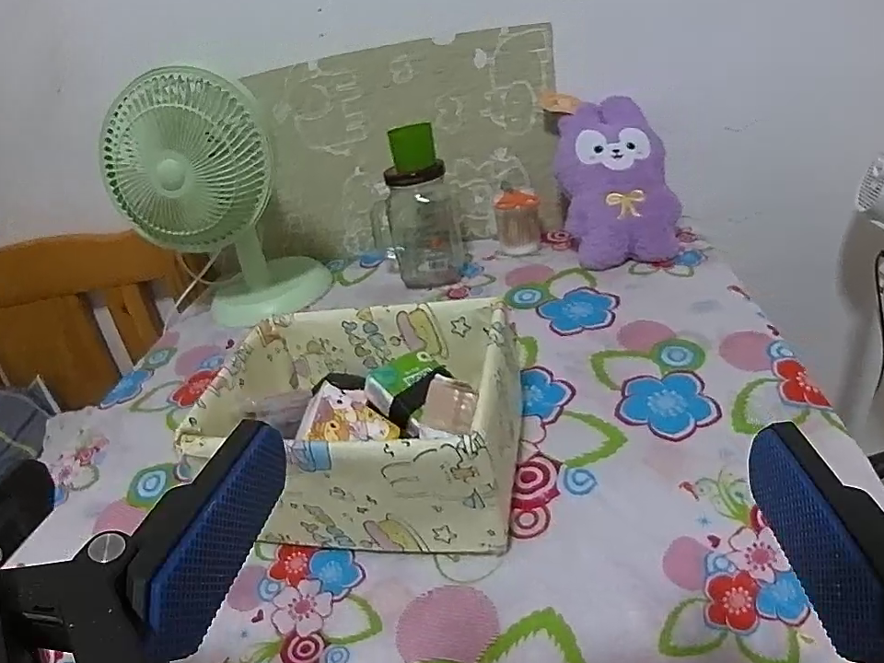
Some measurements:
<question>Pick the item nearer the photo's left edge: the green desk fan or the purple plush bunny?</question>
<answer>the green desk fan</answer>
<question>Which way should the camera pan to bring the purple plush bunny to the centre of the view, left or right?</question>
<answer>right</answer>
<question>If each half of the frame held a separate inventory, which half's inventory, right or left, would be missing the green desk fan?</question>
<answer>right</answer>
